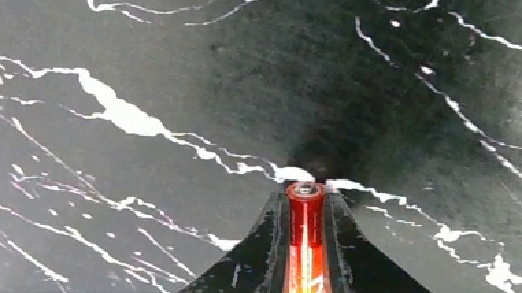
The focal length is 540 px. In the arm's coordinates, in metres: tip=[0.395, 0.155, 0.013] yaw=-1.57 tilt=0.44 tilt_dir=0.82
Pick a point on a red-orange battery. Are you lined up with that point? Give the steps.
Red-orange battery: at (306, 195)
Spot straight below the gripper: (310, 212)
Gap right in the image ≈ -0.001 m
Gap up in the image ≈ 0.008 m
Image right, in the arm's axes = (cos(yaw), sin(yaw)) = (cos(-1.57), sin(-1.57)) = (0.001, -1.000)
Image up, in the arm's axes = (-sin(yaw), cos(yaw)) = (1.000, 0.001)
Move = gap right × image right + gap up × image up = -0.001 × (0.001, -1.000) + 0.008 × (1.000, 0.001) = (0.008, 0.001) m
Goal = tip + move = (0.395, 0.155) + (0.008, 0.001) = (0.403, 0.156) m
Length of the move = √(0.008² + 0.001²) = 0.008 m
Lined up (within 0.02 m)? 0.008 < 0.02, so yes
